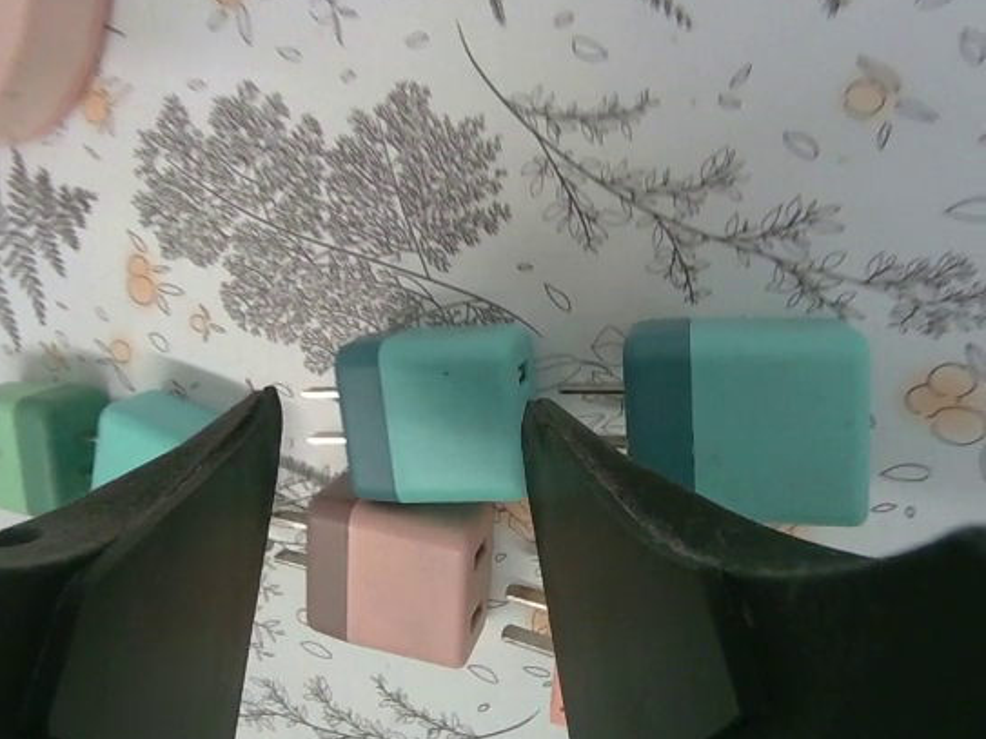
1. Which of the teal cube plug at 449,405 or the dusty-pink cube plug at 400,574 survives longer if the picture is cropped upward from its bottom?
[A] the teal cube plug [B] the dusty-pink cube plug
[A] the teal cube plug
2. If y increases upward from the bottom of the image, is the y of the dusty-pink cube plug at 400,574 minus the y of the teal cube plug at 449,405 negative or positive?
[A] negative [B] positive
[A] negative
